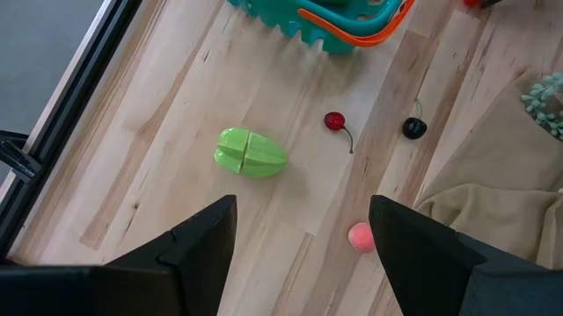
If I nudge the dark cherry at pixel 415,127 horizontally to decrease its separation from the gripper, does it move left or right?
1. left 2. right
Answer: 1
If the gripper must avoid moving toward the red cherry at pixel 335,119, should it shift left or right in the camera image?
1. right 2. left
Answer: 2
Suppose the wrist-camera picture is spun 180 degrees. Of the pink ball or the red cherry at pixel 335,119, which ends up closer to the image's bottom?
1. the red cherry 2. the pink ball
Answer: 1
